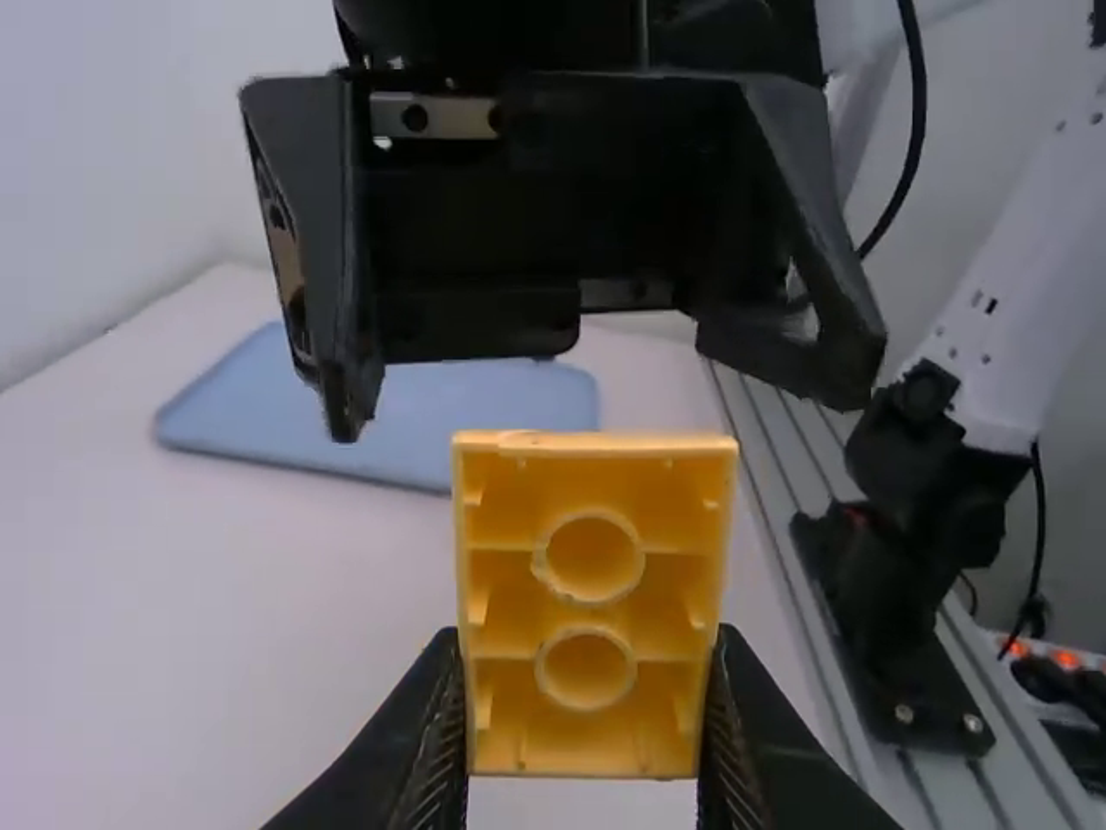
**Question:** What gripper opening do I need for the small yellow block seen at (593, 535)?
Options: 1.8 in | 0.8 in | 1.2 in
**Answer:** 1.2 in

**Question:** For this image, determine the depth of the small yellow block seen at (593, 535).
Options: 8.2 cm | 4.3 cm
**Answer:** 8.2 cm

